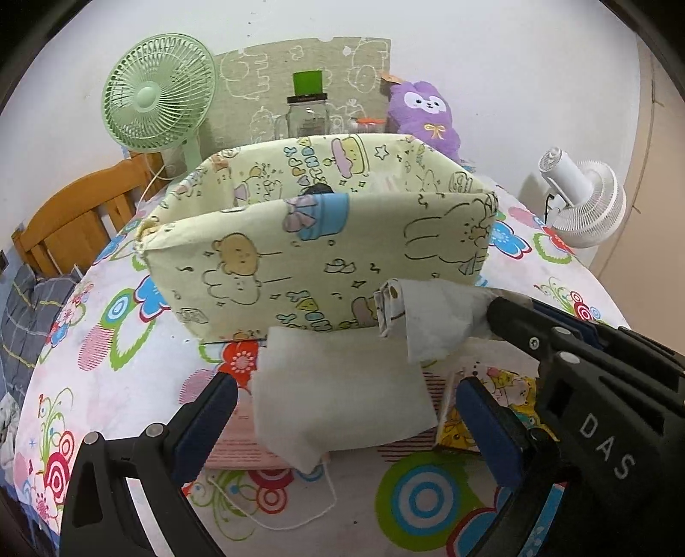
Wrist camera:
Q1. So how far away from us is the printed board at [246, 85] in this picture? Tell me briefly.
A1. 40.3 cm, roughly.

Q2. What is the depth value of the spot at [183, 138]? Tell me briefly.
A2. 31.5 cm or so.

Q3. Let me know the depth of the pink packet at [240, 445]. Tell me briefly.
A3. Close to 11.7 cm.

